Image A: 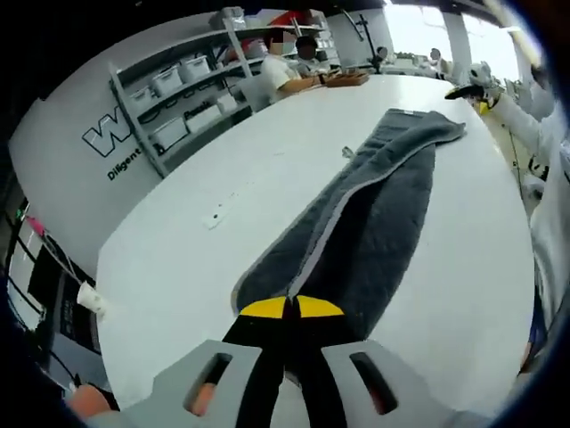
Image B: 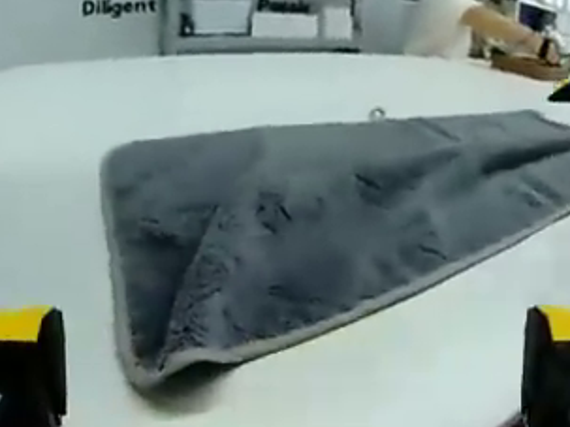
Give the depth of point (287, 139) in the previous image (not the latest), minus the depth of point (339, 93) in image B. -0.146 m
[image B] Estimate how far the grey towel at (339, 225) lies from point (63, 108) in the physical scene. 0.505 m
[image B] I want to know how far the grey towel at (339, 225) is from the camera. 0.276 m
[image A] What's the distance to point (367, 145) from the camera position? 0.383 m
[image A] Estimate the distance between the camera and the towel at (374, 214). 0.244 m
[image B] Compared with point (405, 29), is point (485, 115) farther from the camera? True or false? false
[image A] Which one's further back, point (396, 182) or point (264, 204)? point (264, 204)
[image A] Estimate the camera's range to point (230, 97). 2.149 m
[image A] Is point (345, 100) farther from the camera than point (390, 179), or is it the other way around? point (345, 100)
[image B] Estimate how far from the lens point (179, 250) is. 0.242 m
